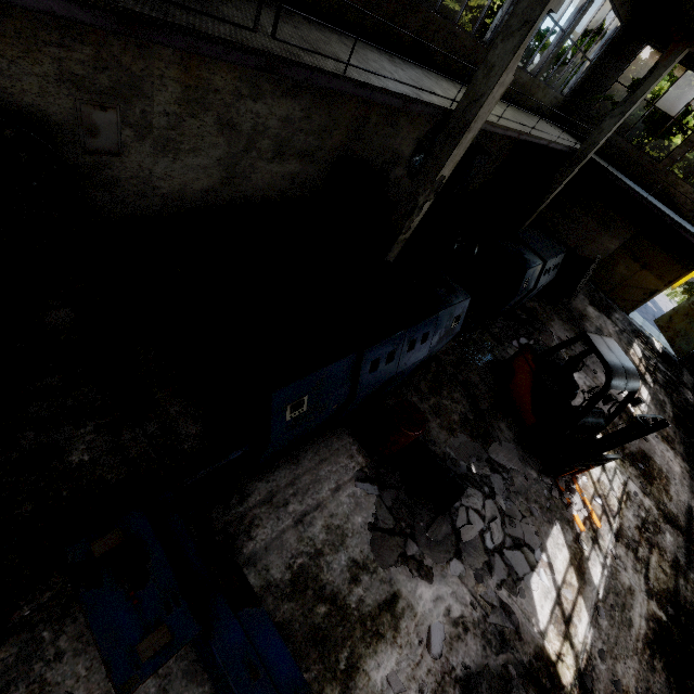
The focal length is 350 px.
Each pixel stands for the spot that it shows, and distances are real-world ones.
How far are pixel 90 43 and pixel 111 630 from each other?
6.77 meters

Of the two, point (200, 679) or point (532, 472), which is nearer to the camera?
point (200, 679)

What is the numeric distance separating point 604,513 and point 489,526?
3741 millimetres

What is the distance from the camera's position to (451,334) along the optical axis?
7484mm

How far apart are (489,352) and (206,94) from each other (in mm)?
8660

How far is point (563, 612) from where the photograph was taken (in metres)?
5.80

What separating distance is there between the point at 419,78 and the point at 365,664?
9944 mm

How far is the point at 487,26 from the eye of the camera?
50.8ft

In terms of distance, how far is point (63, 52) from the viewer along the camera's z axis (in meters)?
4.63

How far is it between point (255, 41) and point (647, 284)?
1916 cm

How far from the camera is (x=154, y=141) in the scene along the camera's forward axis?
6.17 m

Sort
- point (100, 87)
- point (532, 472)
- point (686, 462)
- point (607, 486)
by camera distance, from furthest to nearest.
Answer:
point (686, 462) > point (607, 486) > point (532, 472) > point (100, 87)

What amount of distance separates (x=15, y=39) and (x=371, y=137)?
288 inches

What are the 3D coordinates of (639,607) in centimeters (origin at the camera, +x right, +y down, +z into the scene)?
(549, 490, 652)

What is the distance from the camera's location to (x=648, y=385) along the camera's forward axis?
12875mm

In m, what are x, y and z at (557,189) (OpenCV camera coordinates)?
(8.62, -6.45, 14.18)

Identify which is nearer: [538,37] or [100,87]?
[100,87]

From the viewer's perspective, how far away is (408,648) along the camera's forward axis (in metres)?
4.54

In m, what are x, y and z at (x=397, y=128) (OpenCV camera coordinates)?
(1.44, -6.22, 9.88)

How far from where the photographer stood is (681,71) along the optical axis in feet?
61.1

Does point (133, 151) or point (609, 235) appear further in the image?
point (609, 235)

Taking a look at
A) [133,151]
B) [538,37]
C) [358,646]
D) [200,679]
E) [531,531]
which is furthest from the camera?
[538,37]

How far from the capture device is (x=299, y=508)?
503cm
